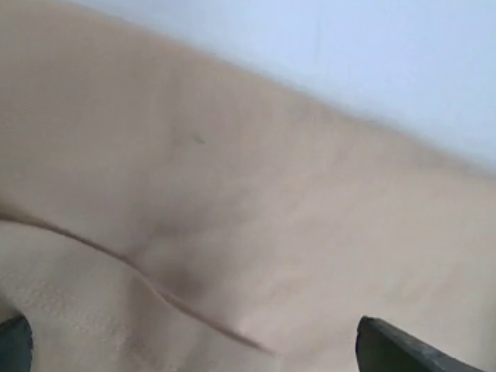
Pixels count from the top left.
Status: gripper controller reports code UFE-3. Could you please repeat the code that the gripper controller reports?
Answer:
UFE-3
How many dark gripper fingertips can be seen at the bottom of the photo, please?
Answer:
Two dark gripper fingertips can be seen.
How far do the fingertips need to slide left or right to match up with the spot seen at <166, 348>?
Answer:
0.8 cm to the left
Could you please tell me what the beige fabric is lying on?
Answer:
The beige fabric is lying on a pale, white-looking surface.
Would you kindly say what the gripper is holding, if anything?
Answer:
The gripper does not appear to be holding anything, as its fingers are apart.
